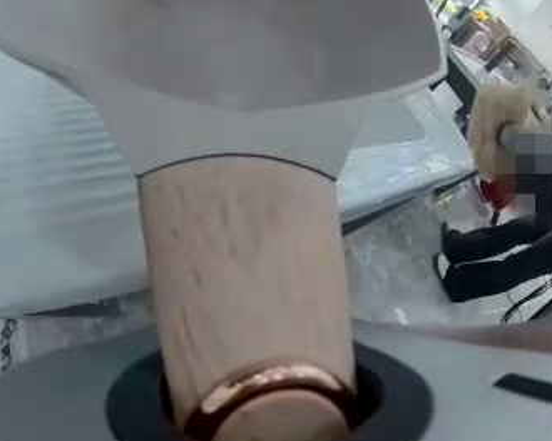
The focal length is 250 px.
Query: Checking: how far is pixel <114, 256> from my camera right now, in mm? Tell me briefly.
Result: The depth is 151mm.
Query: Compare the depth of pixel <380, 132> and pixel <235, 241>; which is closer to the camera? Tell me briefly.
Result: Pixel <235, 241>, it seems.
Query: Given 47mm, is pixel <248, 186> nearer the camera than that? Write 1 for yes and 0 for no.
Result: 0
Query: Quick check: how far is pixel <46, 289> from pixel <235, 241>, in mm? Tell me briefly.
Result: I get 153mm.
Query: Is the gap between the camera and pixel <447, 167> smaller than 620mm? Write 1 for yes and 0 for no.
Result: 1
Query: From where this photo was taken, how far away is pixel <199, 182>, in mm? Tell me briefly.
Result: It's about 60mm away.
